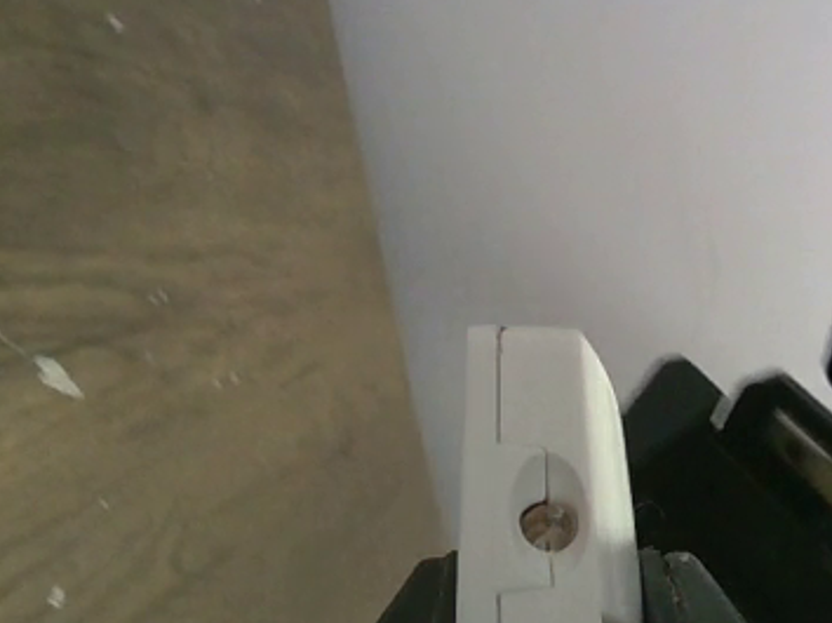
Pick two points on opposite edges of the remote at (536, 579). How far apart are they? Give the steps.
Actual size ≈ 1.6 cm
Opposite edges: (457, 579), (638, 579)
Size in the image = 638 - 457 = 181 px
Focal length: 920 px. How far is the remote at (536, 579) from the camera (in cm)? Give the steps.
Depth = focal length · actual size / size in the image = 920 · 1.6 / 181 = 8.1 cm
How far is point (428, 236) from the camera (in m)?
0.764
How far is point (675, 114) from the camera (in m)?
0.741
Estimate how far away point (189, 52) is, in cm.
45.7
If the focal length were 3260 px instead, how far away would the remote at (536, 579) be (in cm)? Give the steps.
Depth = focal length · actual size / size in the image = 3260 · 1.6 / 181 = 28.8 cm
